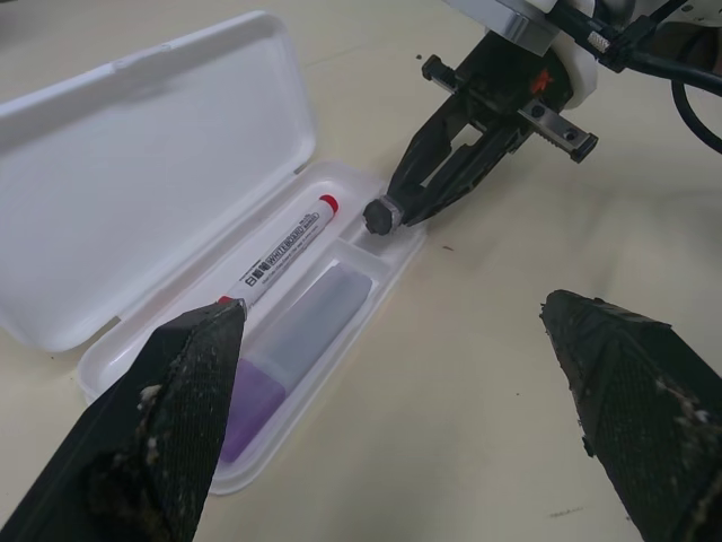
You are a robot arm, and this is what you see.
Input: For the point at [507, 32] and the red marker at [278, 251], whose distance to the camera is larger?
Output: red marker at [278, 251]
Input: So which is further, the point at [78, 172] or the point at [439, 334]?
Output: point at [439, 334]
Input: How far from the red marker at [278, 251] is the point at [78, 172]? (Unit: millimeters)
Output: 99
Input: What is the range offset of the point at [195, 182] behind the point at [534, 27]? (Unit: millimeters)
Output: 52
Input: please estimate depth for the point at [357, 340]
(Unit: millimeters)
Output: 231
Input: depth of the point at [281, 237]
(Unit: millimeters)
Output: 257
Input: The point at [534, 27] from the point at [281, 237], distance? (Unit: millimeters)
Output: 159
